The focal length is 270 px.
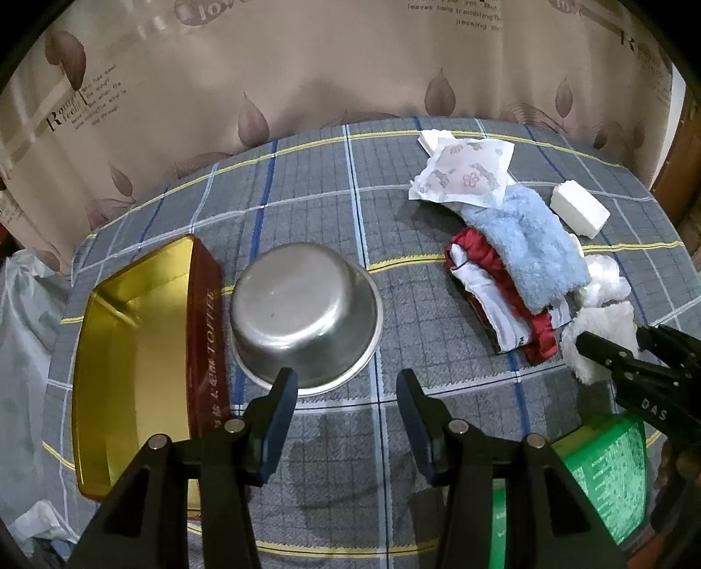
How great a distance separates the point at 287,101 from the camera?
296 mm

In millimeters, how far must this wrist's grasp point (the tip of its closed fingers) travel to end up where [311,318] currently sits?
48

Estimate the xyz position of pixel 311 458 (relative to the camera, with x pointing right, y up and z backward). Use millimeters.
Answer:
(-23, -106, -158)

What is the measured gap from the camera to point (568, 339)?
167 millimetres

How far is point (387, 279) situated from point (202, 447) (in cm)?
18.1

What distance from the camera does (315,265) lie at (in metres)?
0.18

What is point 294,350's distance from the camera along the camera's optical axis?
0.16 meters

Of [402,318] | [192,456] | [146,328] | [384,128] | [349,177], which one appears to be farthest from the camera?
[384,128]

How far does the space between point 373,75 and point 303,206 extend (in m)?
0.23

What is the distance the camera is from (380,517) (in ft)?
0.43

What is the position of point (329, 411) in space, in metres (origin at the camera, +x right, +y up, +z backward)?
(-0.011, -0.075, -0.173)

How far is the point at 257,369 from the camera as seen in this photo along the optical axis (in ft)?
0.60

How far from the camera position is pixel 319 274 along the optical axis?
180 millimetres

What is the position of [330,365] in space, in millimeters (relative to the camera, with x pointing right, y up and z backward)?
(-10, -43, -177)

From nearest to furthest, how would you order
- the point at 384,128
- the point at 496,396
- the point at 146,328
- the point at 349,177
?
the point at 496,396 < the point at 146,328 < the point at 349,177 < the point at 384,128

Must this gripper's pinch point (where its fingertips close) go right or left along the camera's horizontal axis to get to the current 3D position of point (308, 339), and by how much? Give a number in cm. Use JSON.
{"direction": "left", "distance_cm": 2.3}

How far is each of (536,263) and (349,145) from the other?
279 millimetres

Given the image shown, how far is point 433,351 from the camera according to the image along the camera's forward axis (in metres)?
0.18

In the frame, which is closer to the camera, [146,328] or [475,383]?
[475,383]

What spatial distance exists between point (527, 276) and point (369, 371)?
0.13 m

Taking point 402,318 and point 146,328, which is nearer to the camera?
point 402,318

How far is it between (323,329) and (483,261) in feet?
0.42

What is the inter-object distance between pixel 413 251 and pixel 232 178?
0.28 meters

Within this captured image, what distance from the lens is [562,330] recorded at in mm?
172

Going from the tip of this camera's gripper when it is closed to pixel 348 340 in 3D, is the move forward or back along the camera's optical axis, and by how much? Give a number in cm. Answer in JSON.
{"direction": "forward", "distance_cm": 4.7}

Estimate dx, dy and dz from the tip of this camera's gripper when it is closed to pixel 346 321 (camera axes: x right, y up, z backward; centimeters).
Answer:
(0.1, 2.1, -4.2)
